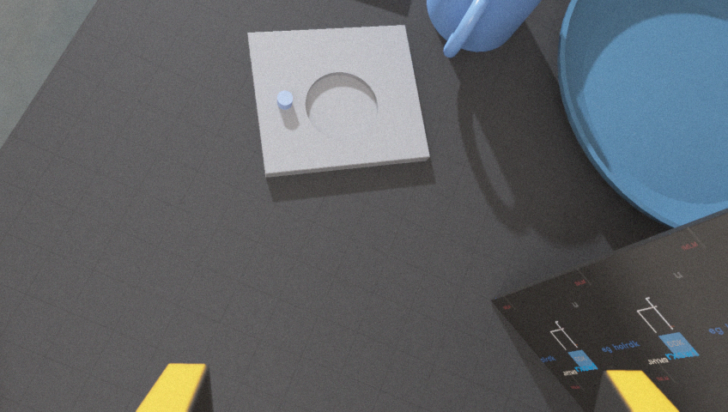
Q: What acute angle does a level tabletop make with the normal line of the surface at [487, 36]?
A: about 0 deg
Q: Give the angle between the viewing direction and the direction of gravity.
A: about 16 deg
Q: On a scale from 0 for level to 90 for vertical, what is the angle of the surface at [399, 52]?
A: about 0 deg
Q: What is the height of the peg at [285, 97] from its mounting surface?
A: about 0.3 inches
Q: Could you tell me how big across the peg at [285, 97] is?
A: about 0.4 inches
